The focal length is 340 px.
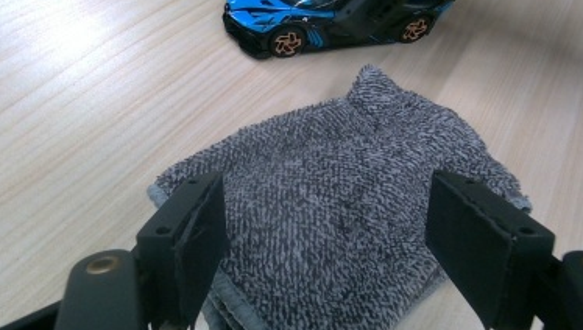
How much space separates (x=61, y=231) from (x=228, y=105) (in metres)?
0.101

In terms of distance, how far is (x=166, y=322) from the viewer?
6.8 centimetres

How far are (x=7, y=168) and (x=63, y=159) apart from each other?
0.93 inches

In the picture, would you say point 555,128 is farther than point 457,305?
Yes

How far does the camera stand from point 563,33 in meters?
0.265

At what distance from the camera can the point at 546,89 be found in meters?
0.230

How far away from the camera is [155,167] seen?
167mm

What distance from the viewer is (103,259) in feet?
0.215

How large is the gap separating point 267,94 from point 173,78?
0.055 m

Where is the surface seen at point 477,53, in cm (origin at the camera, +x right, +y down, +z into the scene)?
(13.2, -7.9, 24.0)

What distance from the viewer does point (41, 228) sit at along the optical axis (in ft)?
0.478

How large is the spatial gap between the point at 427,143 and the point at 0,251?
0.193 m

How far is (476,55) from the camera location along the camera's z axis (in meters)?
0.239

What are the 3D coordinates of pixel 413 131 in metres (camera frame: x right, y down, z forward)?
(0.061, -0.017, 0.167)

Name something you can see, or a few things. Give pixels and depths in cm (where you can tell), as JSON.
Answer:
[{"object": "car", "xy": [314, 16], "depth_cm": 20.2}, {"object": "folded grey towel", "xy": [337, 196]}]

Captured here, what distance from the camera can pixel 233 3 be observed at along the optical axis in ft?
0.689

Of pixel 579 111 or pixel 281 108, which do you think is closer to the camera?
pixel 281 108

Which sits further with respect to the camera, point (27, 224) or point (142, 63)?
point (142, 63)
